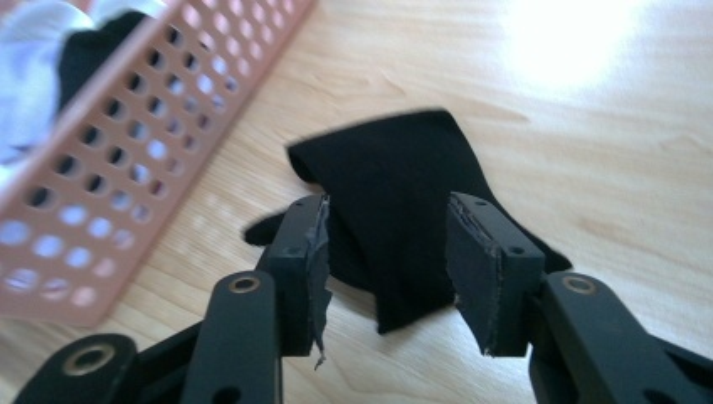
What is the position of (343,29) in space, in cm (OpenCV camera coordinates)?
(-0.8, -12.2, 25.9)

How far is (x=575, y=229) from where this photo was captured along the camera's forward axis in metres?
0.171

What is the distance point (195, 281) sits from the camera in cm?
18.9

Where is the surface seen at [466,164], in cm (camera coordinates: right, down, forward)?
(5.8, -2.0, 19.1)

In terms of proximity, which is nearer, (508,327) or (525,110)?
(508,327)

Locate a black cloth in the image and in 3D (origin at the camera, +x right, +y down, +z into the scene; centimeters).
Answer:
[404, 180], at (2.5, -1.0, 18.5)

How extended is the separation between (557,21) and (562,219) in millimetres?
139

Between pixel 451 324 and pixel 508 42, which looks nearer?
pixel 451 324

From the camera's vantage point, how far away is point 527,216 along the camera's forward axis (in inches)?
6.99

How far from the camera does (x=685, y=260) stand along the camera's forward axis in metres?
0.157

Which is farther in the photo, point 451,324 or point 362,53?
point 362,53

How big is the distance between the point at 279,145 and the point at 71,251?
11.5cm

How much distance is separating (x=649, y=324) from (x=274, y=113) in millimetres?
219

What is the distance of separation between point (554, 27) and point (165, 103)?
232mm

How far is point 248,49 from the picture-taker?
22.2 centimetres

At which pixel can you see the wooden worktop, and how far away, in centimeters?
(606, 152), 18.6 centimeters

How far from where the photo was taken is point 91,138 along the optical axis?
0.153m

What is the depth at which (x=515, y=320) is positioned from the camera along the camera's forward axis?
7.4 cm

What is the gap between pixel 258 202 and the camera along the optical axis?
20.5 cm
